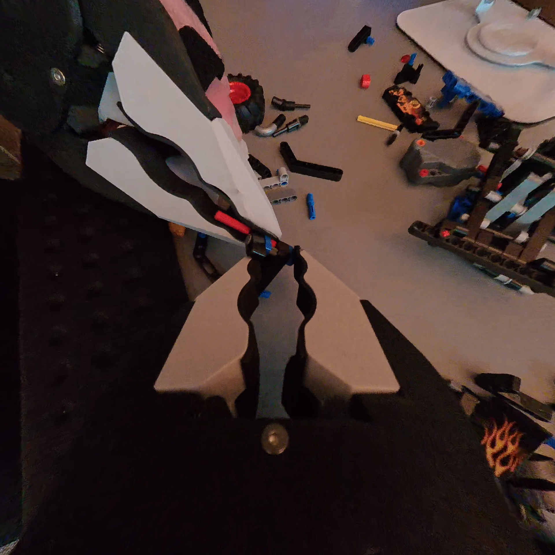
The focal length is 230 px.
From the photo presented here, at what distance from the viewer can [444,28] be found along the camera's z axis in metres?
0.287

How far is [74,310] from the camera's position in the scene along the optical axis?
147 mm

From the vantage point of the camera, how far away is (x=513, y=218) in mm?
155

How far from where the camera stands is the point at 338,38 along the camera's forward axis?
28.7 cm

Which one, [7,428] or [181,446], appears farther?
[7,428]

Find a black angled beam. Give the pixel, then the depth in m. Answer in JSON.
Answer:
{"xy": [308, 166], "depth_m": 0.206}

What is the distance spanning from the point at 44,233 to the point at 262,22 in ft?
1.162

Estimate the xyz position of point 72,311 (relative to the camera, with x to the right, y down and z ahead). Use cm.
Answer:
(-12.9, 2.1, 14.7)

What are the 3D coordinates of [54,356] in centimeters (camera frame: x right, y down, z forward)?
(-13.2, 4.7, 13.8)

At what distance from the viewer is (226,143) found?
0.343 ft

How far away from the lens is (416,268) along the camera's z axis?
0.179 metres

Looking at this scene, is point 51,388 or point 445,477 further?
point 51,388

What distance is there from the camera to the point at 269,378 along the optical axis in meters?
0.152

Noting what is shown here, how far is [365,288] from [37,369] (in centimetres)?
21.4

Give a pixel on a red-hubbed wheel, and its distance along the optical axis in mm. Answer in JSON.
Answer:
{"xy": [244, 99], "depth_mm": 211}

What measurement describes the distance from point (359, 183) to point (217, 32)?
0.279m

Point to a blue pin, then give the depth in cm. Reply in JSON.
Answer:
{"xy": [311, 205], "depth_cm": 19.4}

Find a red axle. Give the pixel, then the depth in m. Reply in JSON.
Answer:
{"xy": [231, 223], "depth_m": 0.121}

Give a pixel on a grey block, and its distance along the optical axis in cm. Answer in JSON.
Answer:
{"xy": [438, 164], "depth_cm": 18.8}

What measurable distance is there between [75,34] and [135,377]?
4.97 inches

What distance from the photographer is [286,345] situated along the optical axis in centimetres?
16.0

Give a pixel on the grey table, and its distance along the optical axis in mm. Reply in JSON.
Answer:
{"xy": [360, 270], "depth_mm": 179}

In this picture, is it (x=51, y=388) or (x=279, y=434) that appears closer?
(x=279, y=434)
